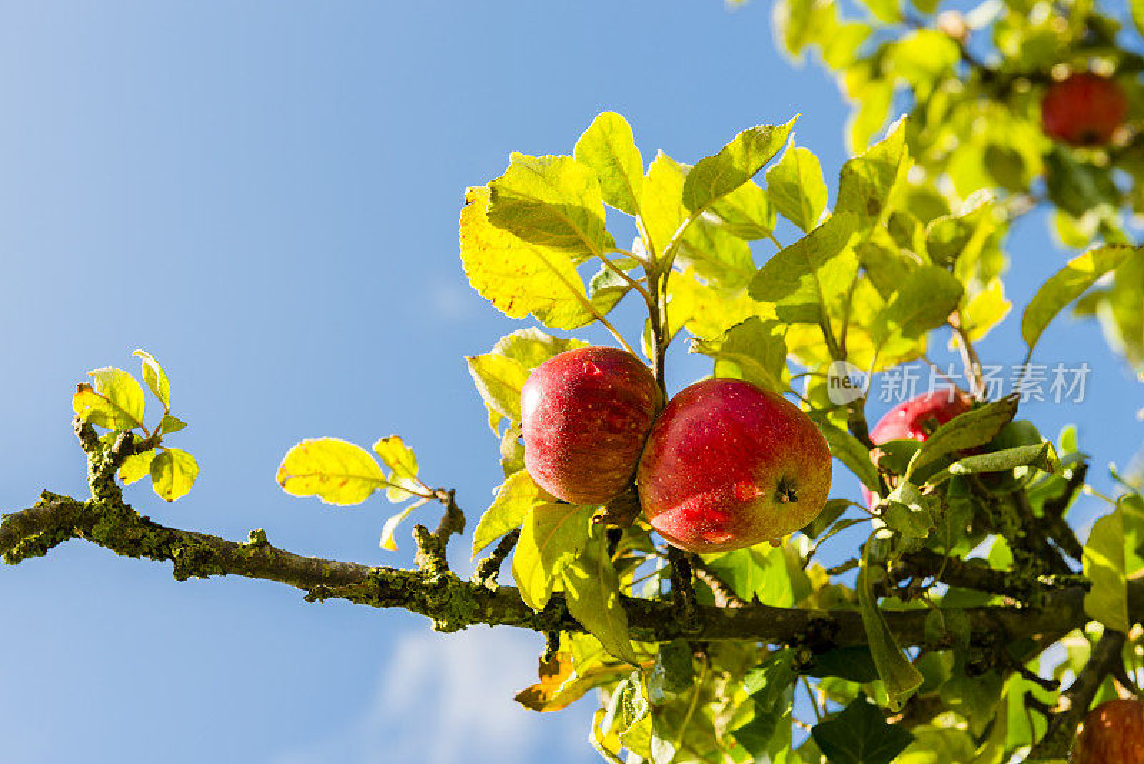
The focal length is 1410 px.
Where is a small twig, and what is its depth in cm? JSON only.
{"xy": [684, 591], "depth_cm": 54.5}
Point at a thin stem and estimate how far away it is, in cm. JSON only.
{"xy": [691, 706], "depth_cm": 59.8}
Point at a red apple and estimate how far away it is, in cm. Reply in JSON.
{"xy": [731, 468], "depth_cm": 48.4}
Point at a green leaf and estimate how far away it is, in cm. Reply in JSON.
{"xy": [884, 640], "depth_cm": 53.1}
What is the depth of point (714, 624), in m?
0.56
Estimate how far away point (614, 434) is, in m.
0.50
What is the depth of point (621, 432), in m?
0.50
